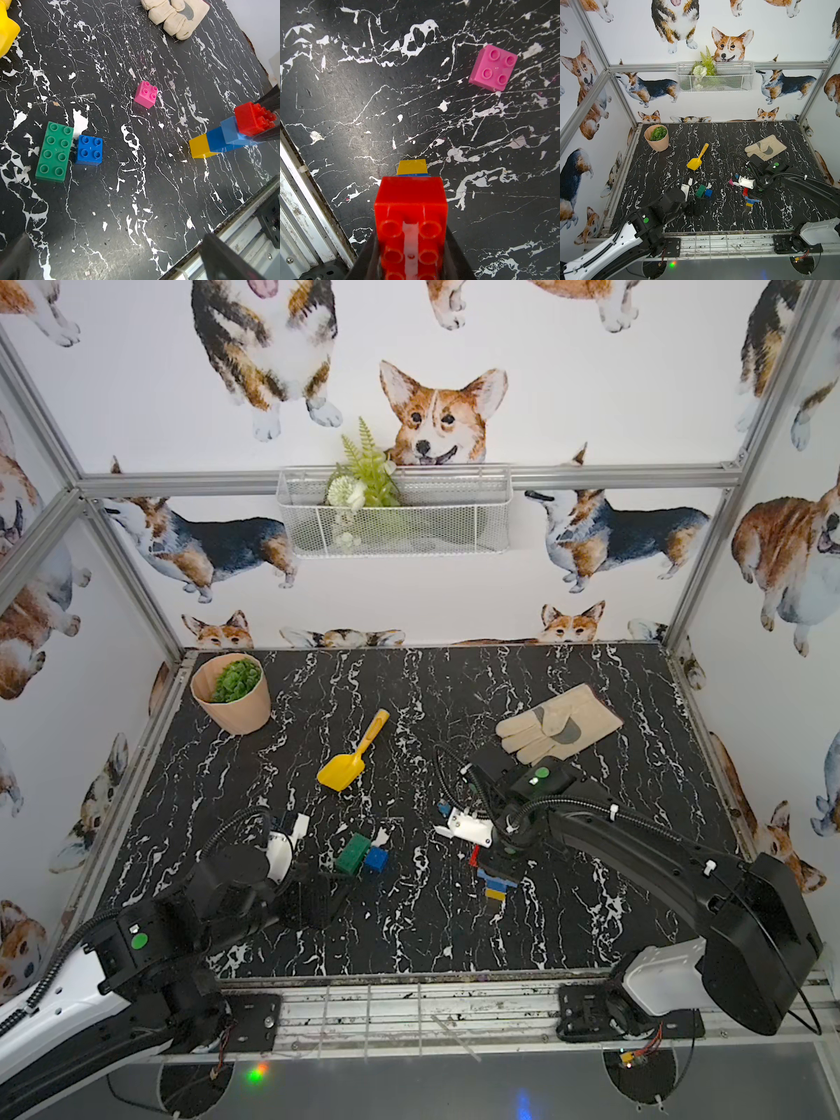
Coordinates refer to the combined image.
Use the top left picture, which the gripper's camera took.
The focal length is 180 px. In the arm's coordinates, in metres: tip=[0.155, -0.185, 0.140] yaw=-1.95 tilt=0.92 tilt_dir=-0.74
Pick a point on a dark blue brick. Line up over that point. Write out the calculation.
Dark blue brick: pixel (89, 150)
Going straight down, the gripper lands at: (70, 229)
Offset right in the image ≈ 0.012 m
Offset up in the image ≈ 0.087 m
Image right, in the arm's axes = (cos(yaw), sin(yaw)) = (cos(-1.95), sin(-1.95)) = (-0.370, -0.929)
Image up, in the arm's axes = (-sin(yaw), cos(yaw)) = (0.929, -0.370)
Move = offset right × image right + offset up × image up = 0.012 × (-0.370, -0.929) + 0.087 × (0.929, -0.370) = (0.076, -0.043) m
New position = tip + move = (0.155, -0.185) + (0.076, -0.043) = (0.231, -0.228) m
Distance to move = √(0.076² + (-0.043)²) = 0.087 m
Lined up before moving (within 0.02 m)? 0.087 ≥ 0.02, so no
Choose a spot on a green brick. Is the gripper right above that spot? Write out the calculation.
Green brick: pixel (54, 151)
Going straight down, the gripper lands at: (70, 229)
Offset right in the image ≈ -0.029 m
Offset up in the image ≈ 0.079 m
Image right, in the arm's axes = (cos(yaw), sin(yaw)) = (cos(-1.95), sin(-1.95)) = (-0.370, -0.929)
Image up, in the arm's axes = (-sin(yaw), cos(yaw)) = (0.929, -0.370)
Move = offset right × image right + offset up × image up = -0.029 × (-0.370, -0.929) + 0.079 × (0.929, -0.370) = (0.084, -0.002) m
New position = tip + move = (0.155, -0.185) + (0.084, -0.002) = (0.239, -0.187) m
Distance to move = √(0.084² + (-0.002)²) = 0.084 m
Lined up (within 0.02 m)? 0.084 ≥ 0.02, so no
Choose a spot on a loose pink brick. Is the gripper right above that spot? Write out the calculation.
Loose pink brick: pixel (146, 95)
Going straight down, the gripper lands at: (70, 229)
Offset right in the image ≈ 0.100 m
Offset up in the image ≈ 0.186 m
Image right, in the arm's axes = (cos(yaw), sin(yaw)) = (cos(-1.95), sin(-1.95)) = (-0.370, -0.929)
Image up, in the arm's axes = (-sin(yaw), cos(yaw)) = (0.929, -0.370)
Move = offset right × image right + offset up × image up = 0.100 × (-0.370, -0.929) + 0.186 × (0.929, -0.370) = (0.136, -0.162) m
New position = tip + move = (0.155, -0.185) + (0.136, -0.162) = (0.291, -0.347) m
Distance to move = √(0.136² + (-0.162)²) = 0.212 m
Lined up (within 0.02 m)? 0.212 ≥ 0.02, so no
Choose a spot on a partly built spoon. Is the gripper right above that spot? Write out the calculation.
Partly built spoon: pixel (218, 141)
Going straight down, the gripper lands at: (70, 229)
Offset right in the image ≈ 0.195 m
Offset up in the image ≈ 0.111 m
Image right, in the arm's axes = (cos(yaw), sin(yaw)) = (cos(-1.95), sin(-1.95)) = (-0.370, -0.929)
Image up, in the arm's axes = (-sin(yaw), cos(yaw)) = (0.929, -0.370)
Move = offset right × image right + offset up × image up = 0.195 × (-0.370, -0.929) + 0.111 × (0.929, -0.370) = (0.031, -0.222) m
New position = tip + move = (0.155, -0.185) + (0.031, -0.222) = (0.186, -0.407) m
Distance to move = √(0.031² + (-0.222)²) = 0.224 m
Lined up (within 0.02 m)? 0.224 ≥ 0.02, so no
